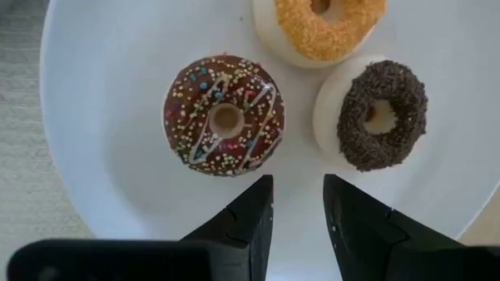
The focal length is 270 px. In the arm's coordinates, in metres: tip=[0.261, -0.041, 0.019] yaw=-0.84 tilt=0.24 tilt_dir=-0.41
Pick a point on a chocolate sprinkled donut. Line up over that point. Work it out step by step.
Chocolate sprinkled donut: at (225, 114)
Going straight down, the gripper lands at: (279, 170)
Gap right in the picture ~ -0.025 m
Gap up in the picture ~ 0.030 m
Picture right, in the arm's axes = (cos(yaw), sin(yaw)) = (cos(-0.84), sin(-0.84)) = (0.667, -0.745)
Picture up, in the arm's axes = (-sin(yaw), cos(yaw)) = (0.745, 0.667)
Move = gap right * picture right + gap up * picture up = -0.025 * (0.667, -0.745) + 0.030 * (0.745, 0.667) = (0.006, 0.039) m
Target = tip + move = (0.261, -0.041) + (0.006, 0.039) = (0.267, -0.002) m
Distance to move = sqrt(0.006**2 + 0.039**2) = 0.039 m
Lined up before moving (within 0.02 m)? 0.039 >= 0.02, so no
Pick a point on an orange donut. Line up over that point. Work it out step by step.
Orange donut: at (329, 15)
Going straight down, the gripper lands at: (279, 170)
Gap right in the picture ~ 0.011 m
Gap up in the picture ~ 0.064 m
Picture right, in the arm's axes = (cos(yaw), sin(yaw)) = (cos(-0.84), sin(-0.84)) = (0.667, -0.745)
Picture up, in the arm's axes = (-sin(yaw), cos(yaw)) = (0.745, 0.667)
Move = gap right * picture right + gap up * picture up = 0.011 * (0.667, -0.745) + 0.064 * (0.745, 0.667) = (0.055, 0.034) m
Target = tip + move = (0.261, -0.041) + (0.055, 0.034) = (0.316, -0.007) m
Distance to move = sqrt(0.055**2 + 0.034**2) = 0.065 m
Lined up before moving (within 0.02 m)? 0.065 >= 0.02, so no
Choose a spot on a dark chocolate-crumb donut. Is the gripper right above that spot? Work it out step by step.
Dark chocolate-crumb donut: at (379, 114)
Going straight down, the gripper lands at: (279, 170)
Gap right in the picture ~ 0.040 m
Gap up in the picture ~ 0.027 m
Picture right, in the arm's axes = (cos(yaw), sin(yaw)) = (cos(-0.84), sin(-0.84)) = (0.667, -0.745)
Picture up, in the arm's axes = (-sin(yaw), cos(yaw)) = (0.745, 0.667)
Move = gap right * picture right + gap up * picture up = 0.040 * (0.667, -0.745) + 0.027 * (0.745, 0.667) = (0.047, -0.012) m
Target = tip + move = (0.261, -0.041) + (0.047, -0.012) = (0.308, -0.053) m
Distance to move = sqrt(0.047**2 + (-0.012)**2) = 0.049 m
Lined up (within 0.02 m)? 0.049 >= 0.02, so no
